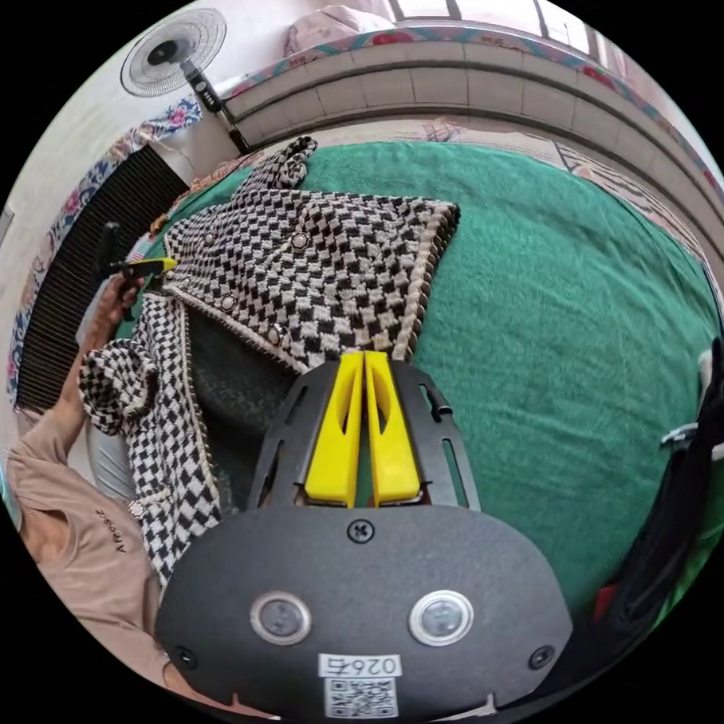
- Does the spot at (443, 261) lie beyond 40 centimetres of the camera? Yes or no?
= yes
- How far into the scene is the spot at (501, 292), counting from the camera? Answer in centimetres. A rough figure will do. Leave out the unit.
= 64
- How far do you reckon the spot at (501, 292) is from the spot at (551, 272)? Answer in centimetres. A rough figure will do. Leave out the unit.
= 25
